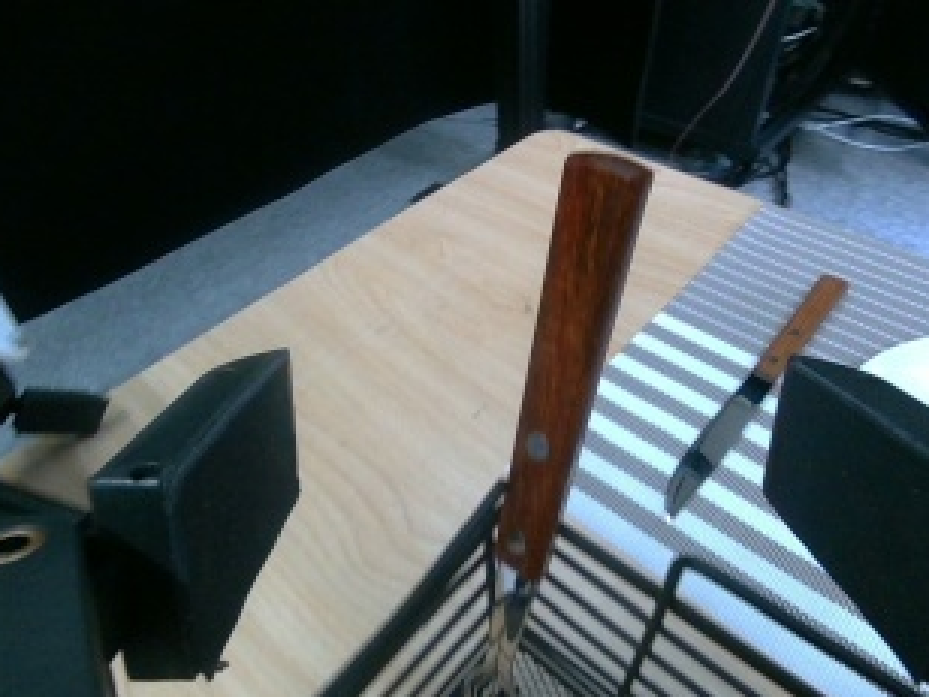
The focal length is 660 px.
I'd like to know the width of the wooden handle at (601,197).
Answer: 1.4 centimetres.
